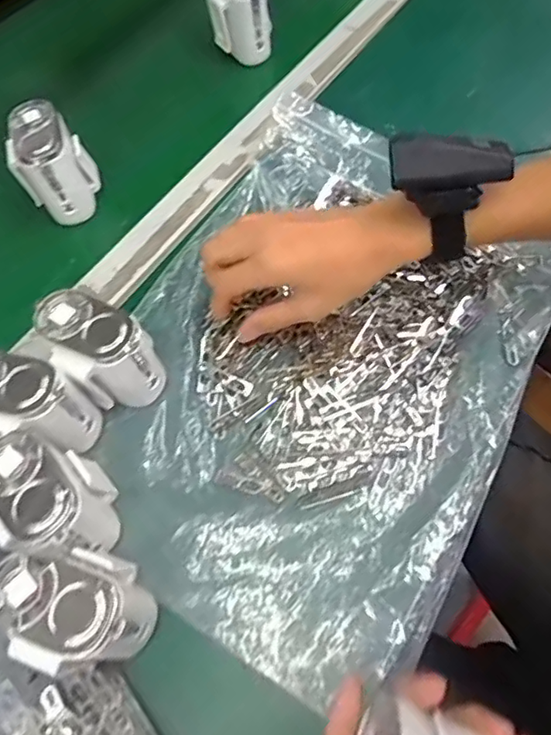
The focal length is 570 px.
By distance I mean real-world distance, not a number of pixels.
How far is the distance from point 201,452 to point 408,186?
226 mm

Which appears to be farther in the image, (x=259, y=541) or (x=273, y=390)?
(x=273, y=390)

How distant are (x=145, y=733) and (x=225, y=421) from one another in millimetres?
180

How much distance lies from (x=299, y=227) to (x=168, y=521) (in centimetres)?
20.9

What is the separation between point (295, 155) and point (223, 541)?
1.029ft

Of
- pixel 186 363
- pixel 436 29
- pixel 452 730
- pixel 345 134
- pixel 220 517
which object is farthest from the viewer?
pixel 436 29

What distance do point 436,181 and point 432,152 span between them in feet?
0.054

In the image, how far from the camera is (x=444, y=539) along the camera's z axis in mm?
364

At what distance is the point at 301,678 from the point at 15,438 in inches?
8.33

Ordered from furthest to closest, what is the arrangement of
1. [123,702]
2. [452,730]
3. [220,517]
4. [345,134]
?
[345,134] → [220,517] → [123,702] → [452,730]

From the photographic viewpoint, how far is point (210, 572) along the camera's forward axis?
1.224 feet

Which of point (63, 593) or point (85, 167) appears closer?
point (63, 593)

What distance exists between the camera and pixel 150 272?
0.474 metres

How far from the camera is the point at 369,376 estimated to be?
41.8 cm

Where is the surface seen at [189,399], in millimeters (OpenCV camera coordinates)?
(-62, 22, 424)

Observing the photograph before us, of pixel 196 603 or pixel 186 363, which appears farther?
pixel 186 363

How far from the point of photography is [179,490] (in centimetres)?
39.7

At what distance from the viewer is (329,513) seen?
381 millimetres

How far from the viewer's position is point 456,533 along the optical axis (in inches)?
14.37

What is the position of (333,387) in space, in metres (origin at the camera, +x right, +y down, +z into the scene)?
(0.043, 0.014, 0.416)

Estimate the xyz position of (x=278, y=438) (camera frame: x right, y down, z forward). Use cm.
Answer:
(0.3, 4.8, 40.7)

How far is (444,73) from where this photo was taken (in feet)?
2.564

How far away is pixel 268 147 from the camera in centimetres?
47.9
